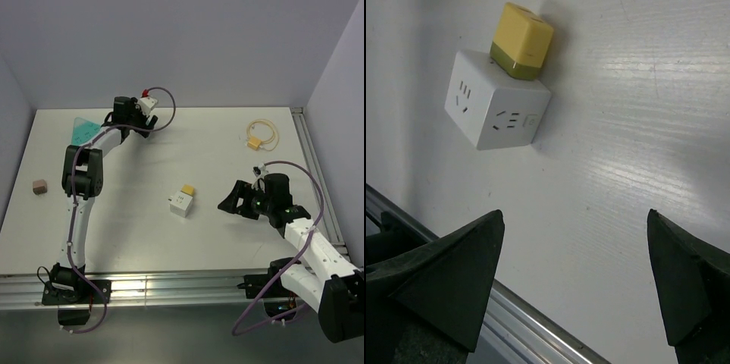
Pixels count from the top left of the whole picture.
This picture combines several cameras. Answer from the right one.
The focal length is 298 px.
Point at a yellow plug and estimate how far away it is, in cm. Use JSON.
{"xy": [522, 41], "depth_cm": 22.2}
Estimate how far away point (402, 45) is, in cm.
43.4
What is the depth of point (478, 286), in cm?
11.7
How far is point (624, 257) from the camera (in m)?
0.24
